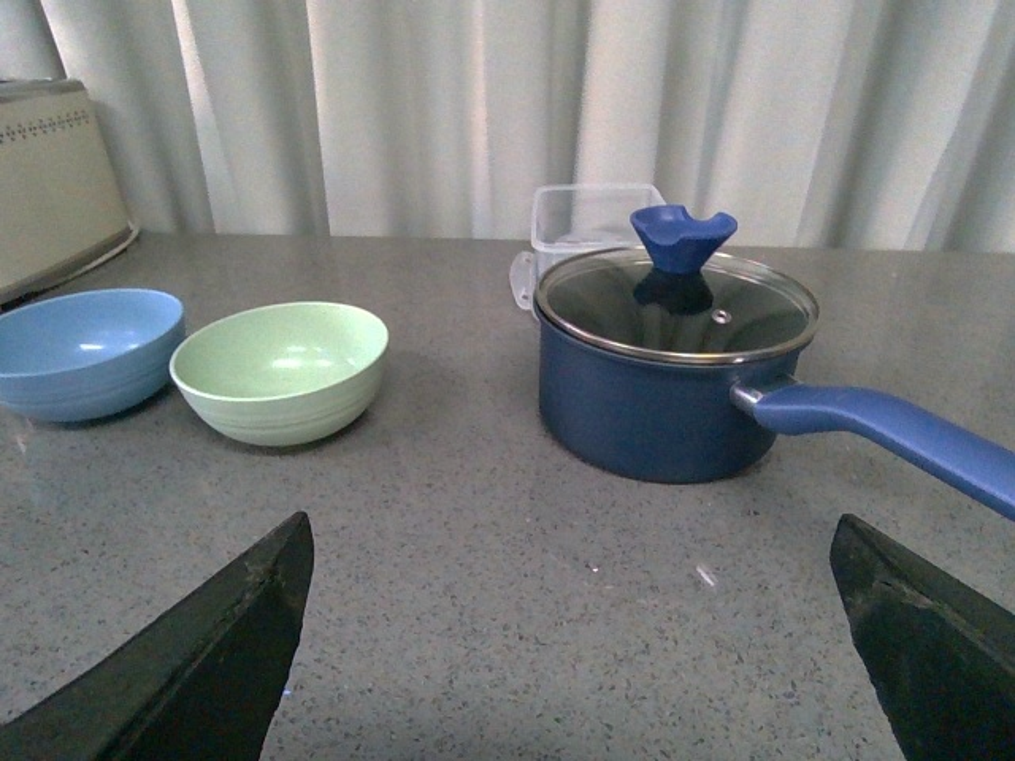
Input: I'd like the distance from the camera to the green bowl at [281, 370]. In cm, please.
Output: About 45.8 cm
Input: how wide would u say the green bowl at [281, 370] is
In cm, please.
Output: About 12.5 cm
